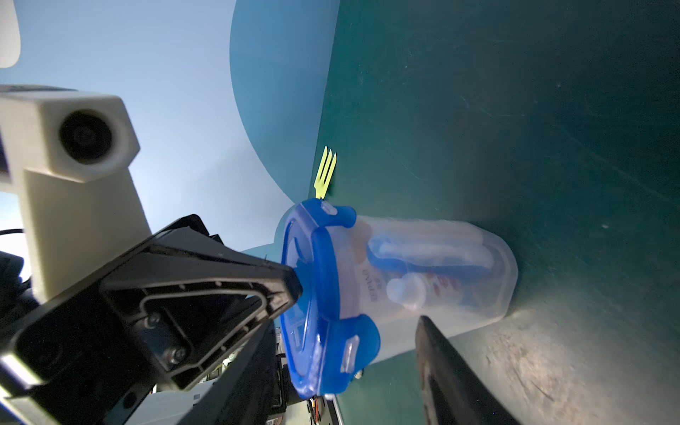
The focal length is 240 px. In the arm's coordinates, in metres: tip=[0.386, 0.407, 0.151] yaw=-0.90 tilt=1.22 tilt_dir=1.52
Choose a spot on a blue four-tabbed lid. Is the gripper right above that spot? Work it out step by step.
Blue four-tabbed lid: pixel (321, 294)
Going straight down, the gripper lands at: (351, 333)
Offset right in the image ≈ -0.007 m
Offset up in the image ≈ 0.013 m
Image right, in the arm's axes = (cos(yaw), sin(yaw)) = (cos(-0.90), sin(-0.90)) = (0.622, -0.783)
Image up, in the arm's axes = (-sin(yaw), cos(yaw)) = (0.783, 0.622)
Move = offset right × image right + offset up × image up = -0.007 × (0.622, -0.783) + 0.013 × (0.783, 0.622) = (0.006, 0.014) m
Goal = tip + move = (0.386, 0.407) + (0.006, 0.014) = (0.392, 0.421) m
Length of the move = √(0.006² + 0.014²) = 0.015 m
Lined up (within 0.02 m)? 0.015 < 0.02, so yes
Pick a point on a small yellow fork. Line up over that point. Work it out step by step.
Small yellow fork: pixel (326, 171)
Going straight down, the gripper lands at: (351, 333)
Offset right in the image ≈ -0.350 m
Offset up in the image ≈ 0.183 m
Image right, in the arm's axes = (cos(yaw), sin(yaw)) = (cos(-0.90), sin(-0.90)) = (0.622, -0.783)
Image up, in the arm's axes = (-sin(yaw), cos(yaw)) = (0.783, 0.622)
Move = offset right × image right + offset up × image up = -0.350 × (0.622, -0.783) + 0.183 × (0.783, 0.622) = (-0.074, 0.388) m
Goal = tip + move = (0.386, 0.407) + (-0.074, 0.388) = (0.312, 0.795) m
Length of the move = √((-0.074)² + 0.388²) = 0.395 m
Already lined up (within 0.02 m)? 0.395 ≥ 0.02, so no
